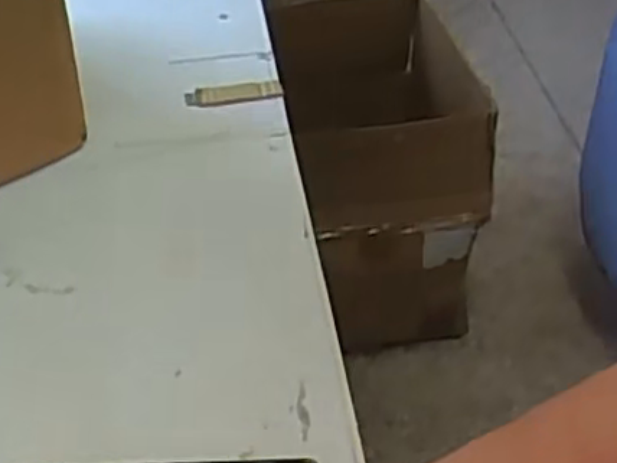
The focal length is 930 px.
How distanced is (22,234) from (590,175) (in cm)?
121.7

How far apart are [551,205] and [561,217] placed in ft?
0.099

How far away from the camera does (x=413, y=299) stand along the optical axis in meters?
1.471

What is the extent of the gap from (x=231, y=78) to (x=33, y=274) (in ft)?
0.848

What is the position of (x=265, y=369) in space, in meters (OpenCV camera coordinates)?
(-0.025, 0.080, 0.535)

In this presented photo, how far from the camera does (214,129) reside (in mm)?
720

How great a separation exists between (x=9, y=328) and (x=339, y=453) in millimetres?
219

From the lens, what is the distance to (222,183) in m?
0.677

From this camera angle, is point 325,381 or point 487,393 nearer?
point 325,381

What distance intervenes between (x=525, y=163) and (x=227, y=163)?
4.523 ft

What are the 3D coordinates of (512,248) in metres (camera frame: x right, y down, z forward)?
(0.364, 0.033, 1.709)

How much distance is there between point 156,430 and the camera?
1.590ft

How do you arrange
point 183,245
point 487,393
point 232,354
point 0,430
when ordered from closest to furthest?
point 0,430 < point 232,354 < point 183,245 < point 487,393

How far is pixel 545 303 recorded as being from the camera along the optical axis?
171.0cm

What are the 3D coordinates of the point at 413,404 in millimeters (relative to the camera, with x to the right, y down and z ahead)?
(166, 277, 1490)

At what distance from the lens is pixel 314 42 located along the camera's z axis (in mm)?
1632

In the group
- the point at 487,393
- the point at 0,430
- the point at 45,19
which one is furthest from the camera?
the point at 487,393

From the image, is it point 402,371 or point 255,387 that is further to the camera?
point 402,371

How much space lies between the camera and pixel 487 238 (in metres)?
1.688

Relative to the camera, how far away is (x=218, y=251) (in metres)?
0.622

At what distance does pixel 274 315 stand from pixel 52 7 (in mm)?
307

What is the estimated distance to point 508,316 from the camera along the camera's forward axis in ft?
5.484

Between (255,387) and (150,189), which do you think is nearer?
(255,387)
